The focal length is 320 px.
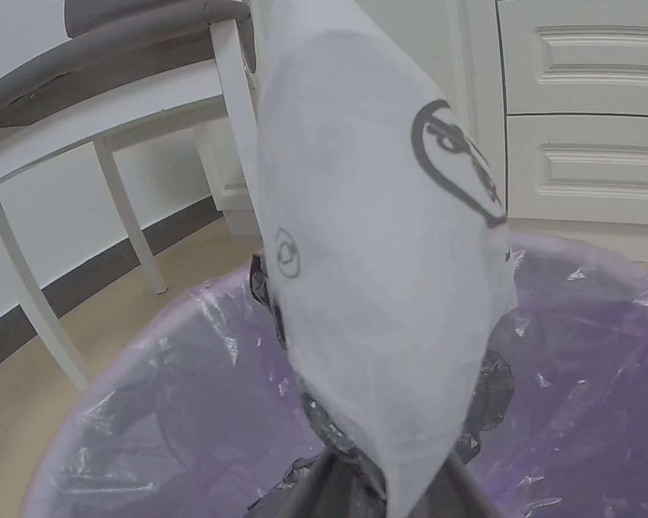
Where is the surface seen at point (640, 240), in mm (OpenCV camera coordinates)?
(541, -27, 380)

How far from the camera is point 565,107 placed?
362 mm

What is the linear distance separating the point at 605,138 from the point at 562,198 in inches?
4.88

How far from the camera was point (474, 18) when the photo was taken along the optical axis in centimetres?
37.1

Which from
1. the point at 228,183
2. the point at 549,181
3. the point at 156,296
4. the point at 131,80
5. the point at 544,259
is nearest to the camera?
the point at 544,259

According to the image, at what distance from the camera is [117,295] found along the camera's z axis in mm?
789

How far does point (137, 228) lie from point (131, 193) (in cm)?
33.1

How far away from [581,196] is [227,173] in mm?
835

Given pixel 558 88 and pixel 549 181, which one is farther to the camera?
pixel 549 181

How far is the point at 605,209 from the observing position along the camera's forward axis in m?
0.39

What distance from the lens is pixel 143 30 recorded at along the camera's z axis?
9.04 inches

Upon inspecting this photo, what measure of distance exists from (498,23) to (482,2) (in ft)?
0.14

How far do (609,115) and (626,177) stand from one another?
0.346 feet

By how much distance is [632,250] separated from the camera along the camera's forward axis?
1.298 ft

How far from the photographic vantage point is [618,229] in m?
0.40

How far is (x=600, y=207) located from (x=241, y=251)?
0.82m

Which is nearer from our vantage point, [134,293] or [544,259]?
[544,259]

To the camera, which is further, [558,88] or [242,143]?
[558,88]

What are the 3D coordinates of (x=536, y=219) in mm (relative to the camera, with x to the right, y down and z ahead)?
(372, -69, 476)

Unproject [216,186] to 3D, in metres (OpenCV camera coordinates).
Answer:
(-0.320, -0.210, 0.910)

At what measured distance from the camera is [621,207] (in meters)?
0.37

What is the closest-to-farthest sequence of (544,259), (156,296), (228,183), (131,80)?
(544,259)
(131,80)
(156,296)
(228,183)

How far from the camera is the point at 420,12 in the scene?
1.350 ft
